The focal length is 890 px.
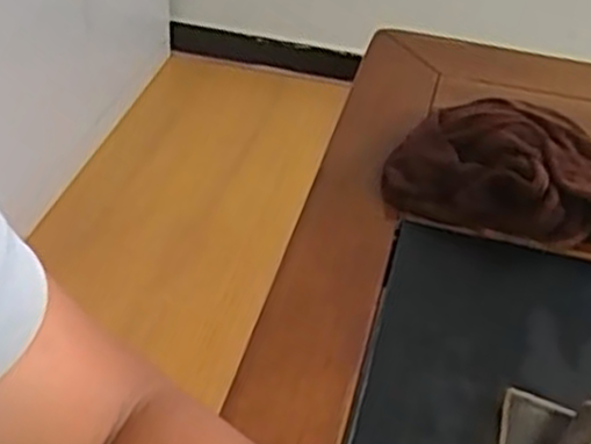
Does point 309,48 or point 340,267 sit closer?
point 340,267

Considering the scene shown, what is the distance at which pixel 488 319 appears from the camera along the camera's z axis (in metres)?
0.535

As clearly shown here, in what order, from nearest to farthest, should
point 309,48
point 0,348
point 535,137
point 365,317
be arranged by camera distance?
1. point 0,348
2. point 365,317
3. point 535,137
4. point 309,48

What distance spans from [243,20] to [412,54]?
1.422 metres

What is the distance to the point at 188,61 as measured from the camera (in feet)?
7.381

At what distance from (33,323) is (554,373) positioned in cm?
31.0

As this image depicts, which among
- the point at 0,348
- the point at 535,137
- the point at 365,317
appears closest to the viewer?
the point at 0,348

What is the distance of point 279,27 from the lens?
213.1cm

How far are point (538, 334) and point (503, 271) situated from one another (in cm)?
5.9

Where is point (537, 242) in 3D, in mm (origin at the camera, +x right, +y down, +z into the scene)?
(158, 13, 583)

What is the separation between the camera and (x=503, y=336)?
20.65 inches

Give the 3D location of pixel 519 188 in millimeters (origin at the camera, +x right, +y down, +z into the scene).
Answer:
(146, -22, 579)

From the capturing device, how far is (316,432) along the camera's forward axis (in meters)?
0.466

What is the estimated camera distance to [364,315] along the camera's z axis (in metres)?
0.525

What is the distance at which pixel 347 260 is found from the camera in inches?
22.23

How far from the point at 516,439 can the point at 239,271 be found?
4.771 feet

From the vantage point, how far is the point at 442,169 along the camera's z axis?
0.599 metres

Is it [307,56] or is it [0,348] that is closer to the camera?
[0,348]

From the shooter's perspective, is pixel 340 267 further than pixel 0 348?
Yes

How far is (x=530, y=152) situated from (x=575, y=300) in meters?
0.099

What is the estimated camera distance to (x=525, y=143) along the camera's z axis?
0.582m

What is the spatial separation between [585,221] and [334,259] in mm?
164

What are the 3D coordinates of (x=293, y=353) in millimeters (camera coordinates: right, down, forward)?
(-1, 74, 503)
